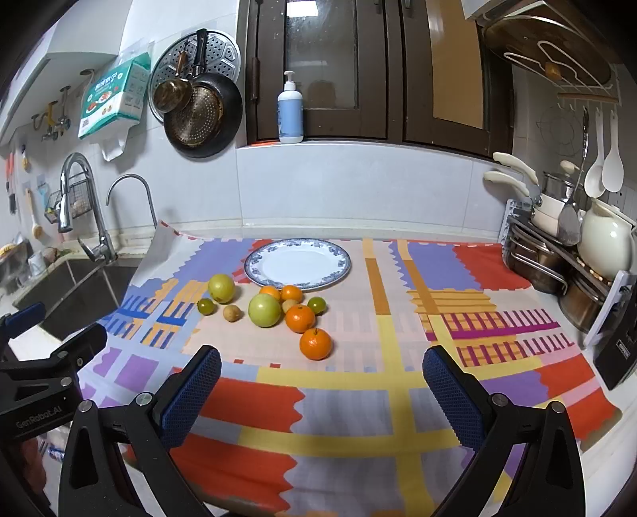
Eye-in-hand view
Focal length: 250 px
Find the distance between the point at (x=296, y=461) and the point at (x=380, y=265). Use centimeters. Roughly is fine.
Best guess: 42 centimeters.
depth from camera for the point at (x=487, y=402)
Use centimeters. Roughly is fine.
Estimated at 6 centimeters.
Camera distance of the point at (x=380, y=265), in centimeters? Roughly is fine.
Maybe 52 centimeters.
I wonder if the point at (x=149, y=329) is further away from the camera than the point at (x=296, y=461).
yes
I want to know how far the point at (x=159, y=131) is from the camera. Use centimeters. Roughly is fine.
48 centimeters from the camera.
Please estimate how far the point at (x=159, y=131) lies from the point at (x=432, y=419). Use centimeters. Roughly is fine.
83 centimeters
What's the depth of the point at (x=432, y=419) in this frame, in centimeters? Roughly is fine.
The camera is 21 centimeters from the point at (x=432, y=419).
